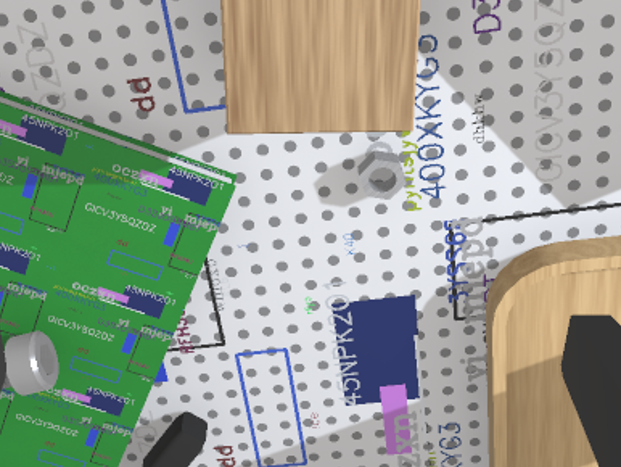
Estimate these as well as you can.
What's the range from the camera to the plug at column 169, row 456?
about 41.3 cm
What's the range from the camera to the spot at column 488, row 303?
about 39.1 cm
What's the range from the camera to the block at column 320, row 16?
about 27.1 cm
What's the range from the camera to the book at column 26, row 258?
about 36.7 cm
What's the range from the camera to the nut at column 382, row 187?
about 36.0 cm
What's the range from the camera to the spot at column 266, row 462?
about 43.8 cm
